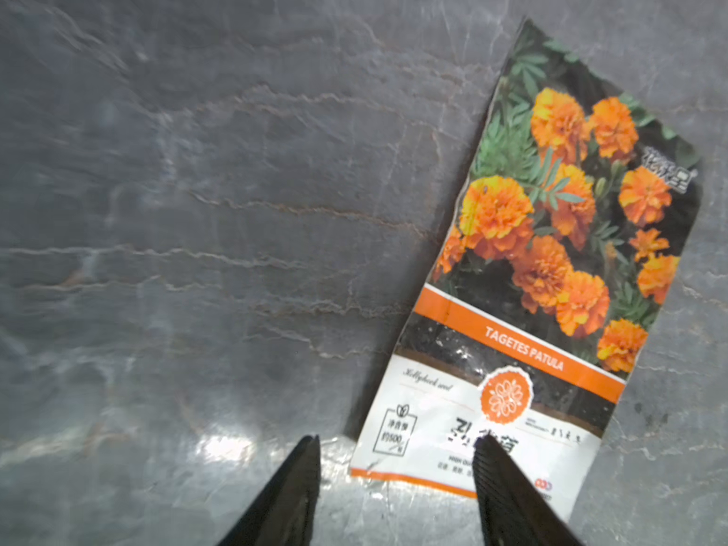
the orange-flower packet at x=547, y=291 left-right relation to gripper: right
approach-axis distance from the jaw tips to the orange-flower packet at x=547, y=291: 0.054 meters
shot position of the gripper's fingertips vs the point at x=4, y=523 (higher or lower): higher
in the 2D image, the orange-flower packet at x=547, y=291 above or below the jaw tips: above
